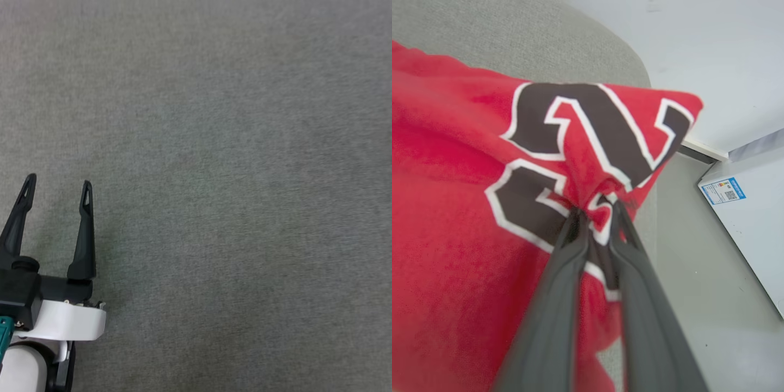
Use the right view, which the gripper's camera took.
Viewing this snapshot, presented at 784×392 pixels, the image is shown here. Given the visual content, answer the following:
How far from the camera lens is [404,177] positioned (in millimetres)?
136

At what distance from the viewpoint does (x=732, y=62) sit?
49.2 centimetres

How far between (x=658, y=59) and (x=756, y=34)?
0.17 m

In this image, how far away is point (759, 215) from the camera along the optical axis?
660 millimetres

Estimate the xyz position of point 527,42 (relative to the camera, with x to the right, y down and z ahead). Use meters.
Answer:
(-0.055, -0.139, 0.240)

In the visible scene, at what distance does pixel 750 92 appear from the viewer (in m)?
0.55

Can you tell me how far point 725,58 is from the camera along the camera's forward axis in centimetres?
48.5

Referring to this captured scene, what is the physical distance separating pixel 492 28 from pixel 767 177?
647 millimetres

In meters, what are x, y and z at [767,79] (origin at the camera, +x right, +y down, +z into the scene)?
(0.360, -0.235, 0.514)

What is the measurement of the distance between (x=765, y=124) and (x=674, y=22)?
0.36m

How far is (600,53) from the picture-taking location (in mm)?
288

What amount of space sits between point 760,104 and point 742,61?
0.14 metres

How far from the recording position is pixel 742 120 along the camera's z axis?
62.6 cm

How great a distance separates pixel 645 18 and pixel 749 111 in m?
0.34

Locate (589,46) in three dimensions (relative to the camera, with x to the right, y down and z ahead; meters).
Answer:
(0.001, -0.161, 0.283)

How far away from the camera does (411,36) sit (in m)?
0.19

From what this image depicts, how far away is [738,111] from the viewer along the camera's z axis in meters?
0.60

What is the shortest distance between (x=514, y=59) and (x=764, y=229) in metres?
0.71
